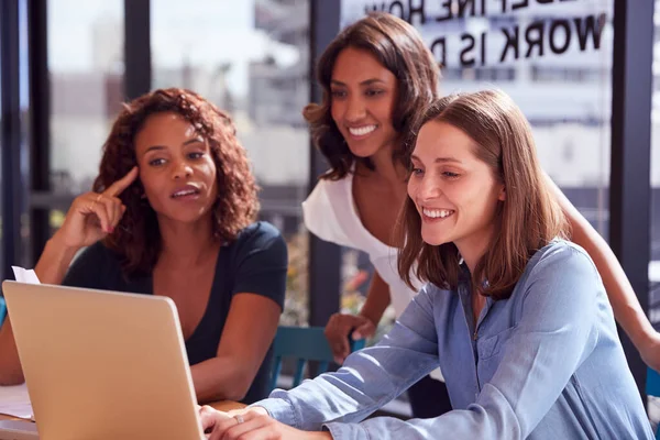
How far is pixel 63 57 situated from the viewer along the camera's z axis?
4.83 m

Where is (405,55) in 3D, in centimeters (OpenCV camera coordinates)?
(20, -43, 227)

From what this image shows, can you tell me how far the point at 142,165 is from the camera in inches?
95.5

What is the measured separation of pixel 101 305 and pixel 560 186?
66.5 inches

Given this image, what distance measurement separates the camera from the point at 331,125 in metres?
2.44

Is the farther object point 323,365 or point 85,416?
point 323,365

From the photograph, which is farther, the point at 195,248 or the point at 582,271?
the point at 195,248

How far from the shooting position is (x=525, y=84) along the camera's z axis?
2.59 meters

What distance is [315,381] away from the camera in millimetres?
1591

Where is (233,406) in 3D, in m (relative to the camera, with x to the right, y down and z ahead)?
(-0.21, 0.40, 1.87)

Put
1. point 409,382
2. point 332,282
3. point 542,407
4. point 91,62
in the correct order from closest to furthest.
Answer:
point 542,407
point 409,382
point 332,282
point 91,62

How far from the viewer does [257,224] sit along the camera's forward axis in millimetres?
2432

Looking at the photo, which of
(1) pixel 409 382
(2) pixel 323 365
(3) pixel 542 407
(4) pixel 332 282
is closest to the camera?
(3) pixel 542 407

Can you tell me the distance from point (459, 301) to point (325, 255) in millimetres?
1605

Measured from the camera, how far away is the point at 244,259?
2.31m

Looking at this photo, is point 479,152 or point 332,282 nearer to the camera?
point 479,152

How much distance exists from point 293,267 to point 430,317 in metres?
2.06

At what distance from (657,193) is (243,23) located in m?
2.15

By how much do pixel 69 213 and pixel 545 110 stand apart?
56.2 inches

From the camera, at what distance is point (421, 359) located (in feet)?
5.65

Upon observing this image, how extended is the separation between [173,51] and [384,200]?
2.08 meters

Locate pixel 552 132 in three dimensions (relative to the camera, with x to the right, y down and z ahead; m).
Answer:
(0.67, -0.26, 2.60)

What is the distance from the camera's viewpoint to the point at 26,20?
15.9 ft
